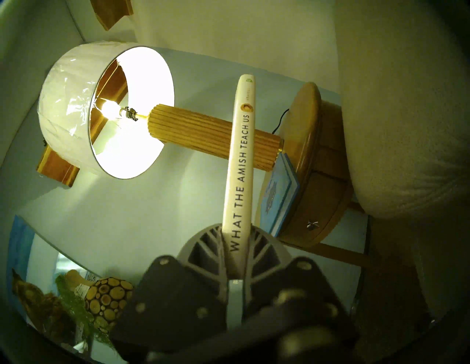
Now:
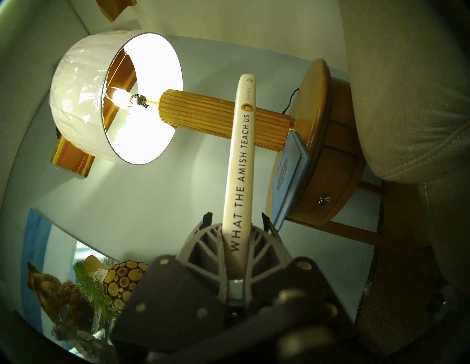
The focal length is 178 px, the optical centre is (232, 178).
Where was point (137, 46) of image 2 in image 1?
[130, 59]
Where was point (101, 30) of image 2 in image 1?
[96, 39]
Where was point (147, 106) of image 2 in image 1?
[136, 119]
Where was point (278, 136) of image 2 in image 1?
[267, 156]
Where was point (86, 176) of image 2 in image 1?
[70, 187]
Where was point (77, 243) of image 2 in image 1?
[59, 256]
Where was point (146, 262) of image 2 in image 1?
[129, 280]
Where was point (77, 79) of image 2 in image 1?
[66, 90]
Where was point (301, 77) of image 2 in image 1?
[291, 97]
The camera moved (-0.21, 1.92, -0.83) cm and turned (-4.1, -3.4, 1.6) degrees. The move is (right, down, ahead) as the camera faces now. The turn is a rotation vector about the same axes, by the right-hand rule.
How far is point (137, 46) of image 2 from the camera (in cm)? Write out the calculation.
Match in image 1: (130, 59)
Lens distortion: too large to triangulate
Depth by eye ≈ 57.0 cm
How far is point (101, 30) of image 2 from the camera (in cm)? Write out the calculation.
Match in image 1: (96, 39)
Lens distortion: too large to triangulate
Depth by eye ≈ 120.3 cm
